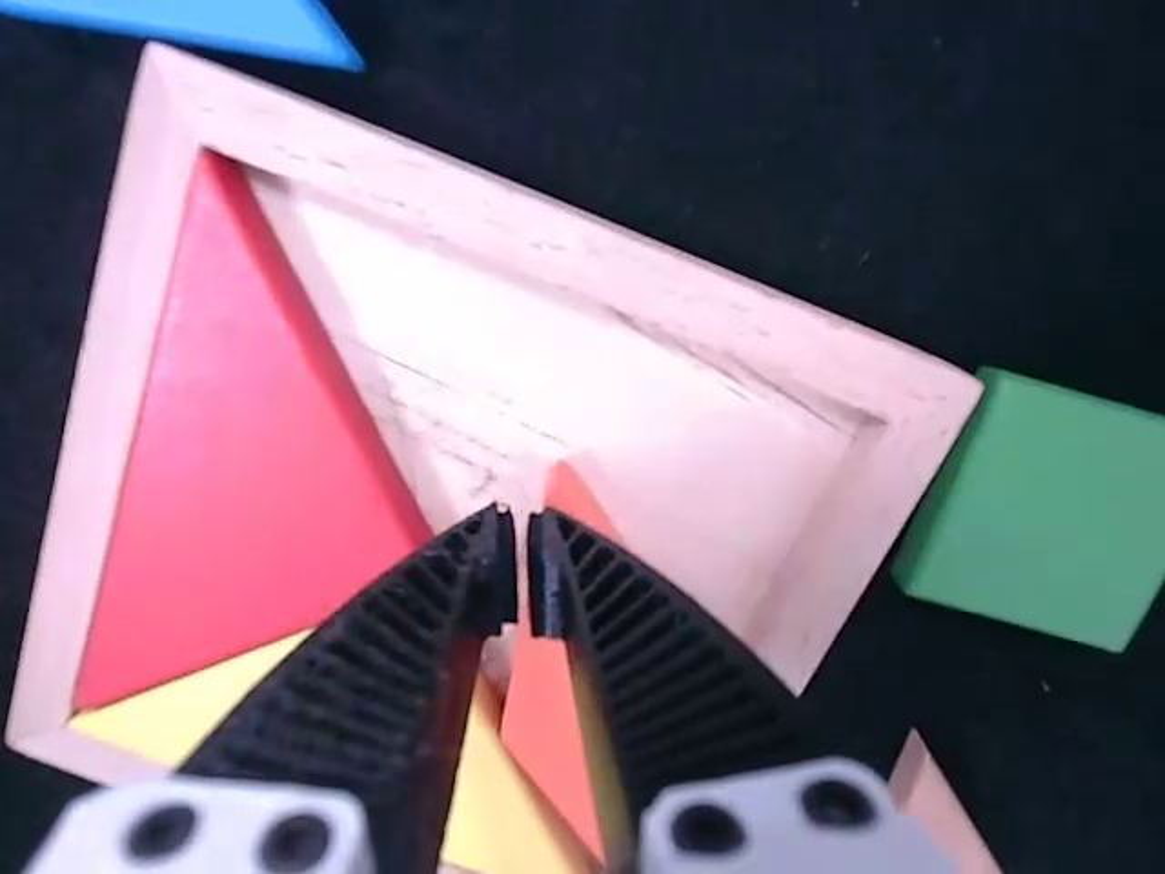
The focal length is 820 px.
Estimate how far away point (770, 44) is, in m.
0.115
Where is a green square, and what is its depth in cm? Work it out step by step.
Location: (1045, 510)
Endpoints: (1012, 622), (1078, 391)
Size in the image = √((1078 - 1012)² + (622 - 391)²) = 240 px
Physical size ≈ 3.7 cm
Distance from the camera = focal length · physical size / size in the image = 820 · 3.7 / 240 = 12.6 cm
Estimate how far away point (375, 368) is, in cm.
12.7
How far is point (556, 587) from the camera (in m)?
0.113
